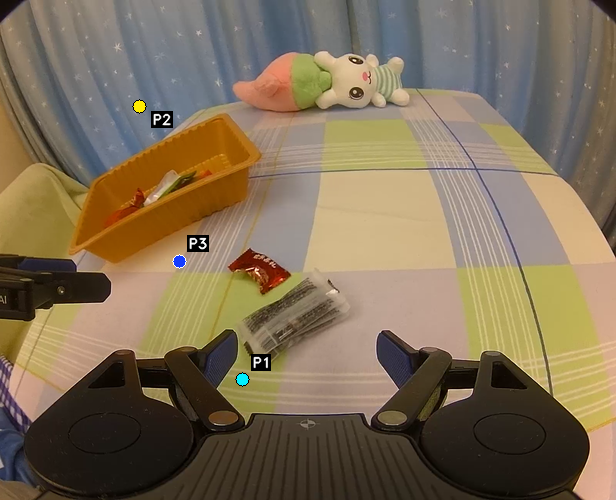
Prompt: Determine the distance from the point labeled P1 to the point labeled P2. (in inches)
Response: Close to 39 inches.

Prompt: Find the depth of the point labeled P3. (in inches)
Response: 12 inches or so.

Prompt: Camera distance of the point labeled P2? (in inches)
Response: Depth: 30 inches.

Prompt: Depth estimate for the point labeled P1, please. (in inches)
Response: Maybe 8 inches.

